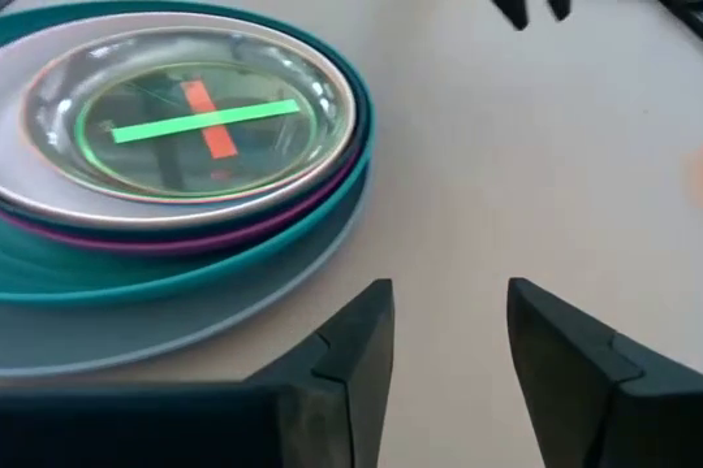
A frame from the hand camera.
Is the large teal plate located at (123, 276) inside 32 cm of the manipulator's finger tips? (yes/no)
Yes.
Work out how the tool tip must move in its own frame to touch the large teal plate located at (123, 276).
13.8 cm to the left, 2.7 cm down and 7.3 cm forward.
